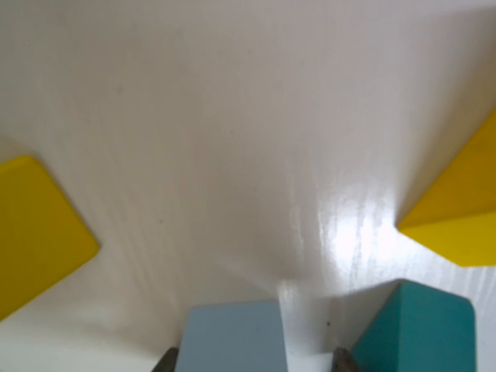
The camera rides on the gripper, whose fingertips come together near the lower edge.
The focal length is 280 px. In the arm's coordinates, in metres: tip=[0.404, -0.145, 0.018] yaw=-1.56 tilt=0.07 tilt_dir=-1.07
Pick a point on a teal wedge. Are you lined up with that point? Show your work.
Teal wedge: pixel (421, 346)
Where the gripper would land: (257, 351)
Gap right in the image ~ 0.048 m
Gap up in the image ~ 0.015 m
Image right, in the arm's axes = (cos(yaw), sin(yaw)) = (cos(-1.56), sin(-1.56)) = (0.011, -1.000)
Image up, in the arm's axes = (-sin(yaw), cos(yaw)) = (1.000, 0.011)
Move = gap right * image right + gap up * image up = 0.048 * (0.011, -1.000) + 0.015 * (1.000, 0.011) = (0.016, -0.048) m
Goal = tip + move = (0.404, -0.145) + (0.016, -0.048) = (0.420, -0.193) m
Distance to move = sqrt(0.016**2 + (-0.048)**2) = 0.051 m
Lined up (within 0.02 m)? 0.051 >= 0.02, so no
